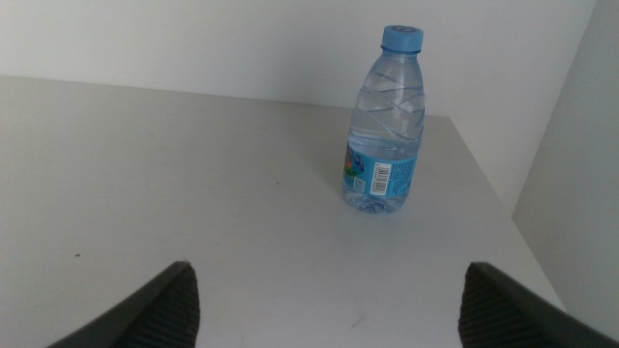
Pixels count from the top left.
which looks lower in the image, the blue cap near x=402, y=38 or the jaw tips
the jaw tips
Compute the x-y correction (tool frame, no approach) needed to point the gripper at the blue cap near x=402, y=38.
right by 2.6 in; up by 2.0 in
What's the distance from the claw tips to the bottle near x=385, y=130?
10.8 in
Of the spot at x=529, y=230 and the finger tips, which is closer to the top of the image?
the spot at x=529, y=230
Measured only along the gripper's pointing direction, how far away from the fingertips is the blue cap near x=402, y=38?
10.2 in
